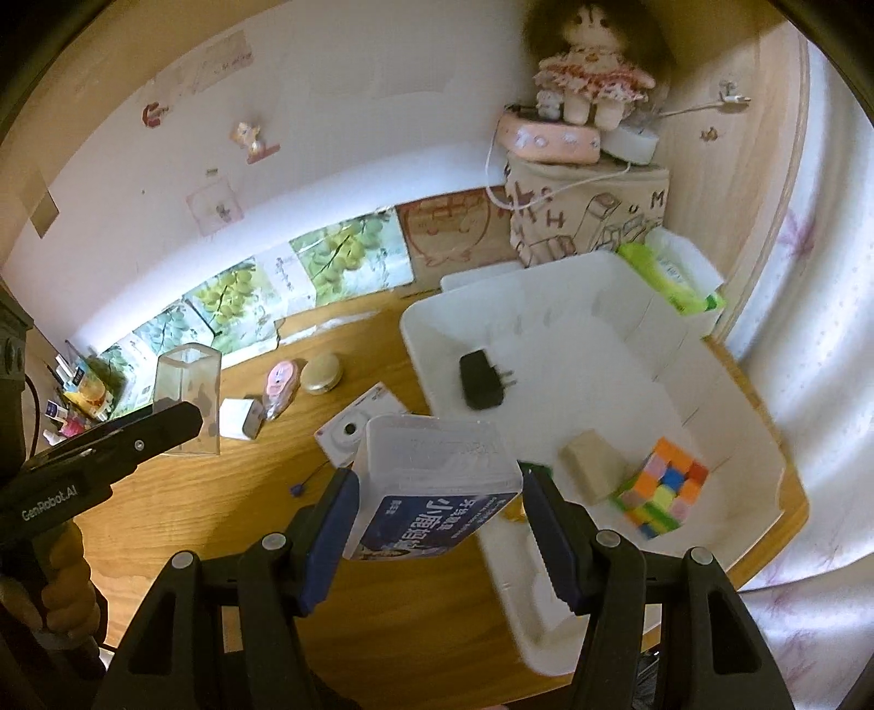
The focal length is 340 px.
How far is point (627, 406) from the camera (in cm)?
30.1
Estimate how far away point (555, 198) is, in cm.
30.4
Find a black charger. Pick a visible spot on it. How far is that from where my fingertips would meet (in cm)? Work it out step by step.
Where the fingertips would meet: pixel (444, 479), depth ≈ 12.9 cm
Black charger: pixel (481, 380), depth ≈ 32.0 cm
Ahead = object depth − fingertip depth = 32.0 − 12.9 = 19.1 cm
Right of the fingertips ≈ 3.6 cm
Down from the fingertips ≈ -4.2 cm
Distance = √(ahead² + right² + down²) = √(19.1² + 3.6² + (-4.2)²) = 19.9 cm
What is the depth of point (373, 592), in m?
0.245
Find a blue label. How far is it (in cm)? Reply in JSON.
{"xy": [428, 526], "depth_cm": 12.4}
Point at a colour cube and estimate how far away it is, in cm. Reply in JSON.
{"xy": [659, 489], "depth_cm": 20.3}
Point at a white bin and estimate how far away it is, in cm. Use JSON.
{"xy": [421, 328], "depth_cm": 31.9}
